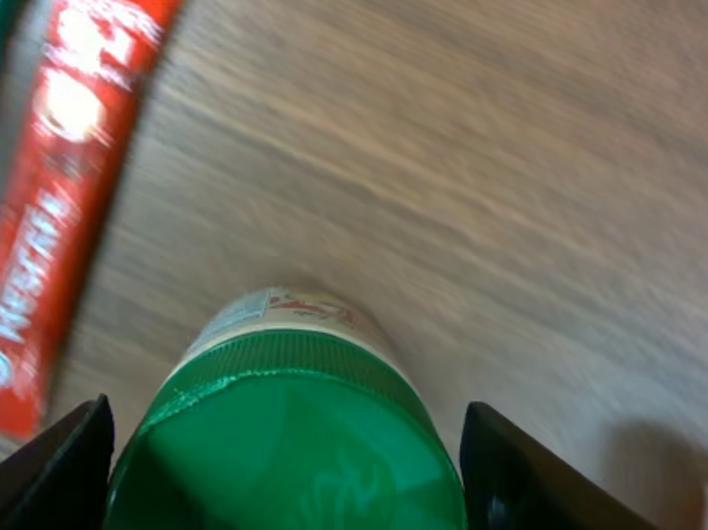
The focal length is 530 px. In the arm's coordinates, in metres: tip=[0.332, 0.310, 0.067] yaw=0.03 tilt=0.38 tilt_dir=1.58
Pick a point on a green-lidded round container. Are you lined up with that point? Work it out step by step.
Green-lidded round container: at (286, 441)
Spot straight below the gripper: (285, 429)
Offset right in the image ≈ 0.000 m
Offset up in the image ≈ 0.004 m
Image right, in the arm's axes = (cos(yaw), sin(yaw)) = (cos(0.03), sin(0.03)) = (1.000, 0.030)
Image up, in the arm's axes = (-sin(yaw), cos(yaw)) = (-0.030, 1.000)
Move = offset right × image right + offset up × image up = 0.000 × (1.000, 0.030) + 0.004 × (-0.030, 1.000) = (0.000, 0.004) m
Goal = tip + move = (0.332, 0.310) + (0.000, 0.004) = (0.332, 0.314) m
Length of the move = √(0.000² + 0.004²) = 0.004 m
Lined up (within 0.02 m)? 0.004 < 0.02, so yes
